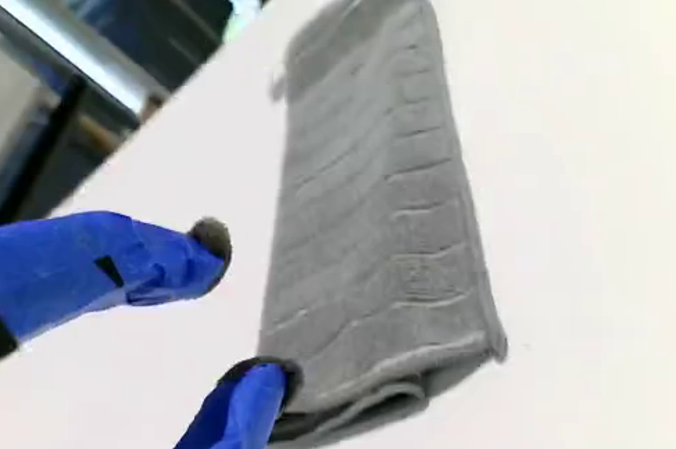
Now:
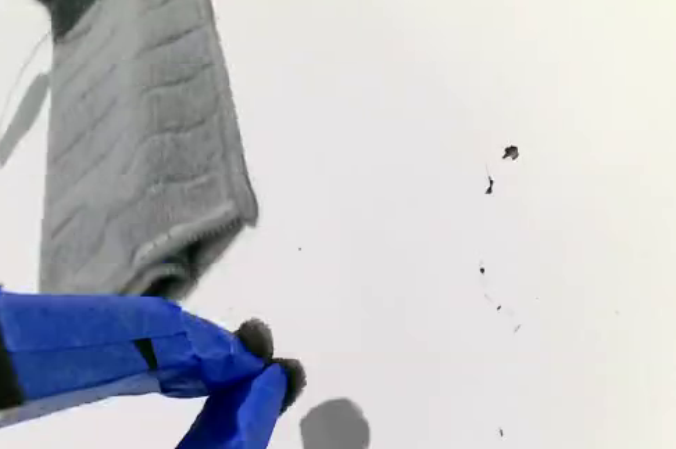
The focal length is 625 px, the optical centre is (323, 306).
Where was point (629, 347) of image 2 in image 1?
out of view
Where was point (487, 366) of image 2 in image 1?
out of view
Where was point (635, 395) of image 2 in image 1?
out of view
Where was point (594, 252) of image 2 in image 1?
out of view
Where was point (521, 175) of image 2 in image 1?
out of view
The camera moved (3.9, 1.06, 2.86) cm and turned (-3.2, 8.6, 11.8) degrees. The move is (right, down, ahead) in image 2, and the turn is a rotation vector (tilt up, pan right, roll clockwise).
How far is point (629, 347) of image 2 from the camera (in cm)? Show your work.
Same point in image 1: out of view, so can't triangulate
Estimated depth ≈ 11.5 cm
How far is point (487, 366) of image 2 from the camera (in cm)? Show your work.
Same point in image 1: out of view, so can't triangulate
Estimated depth ≈ 13.4 cm
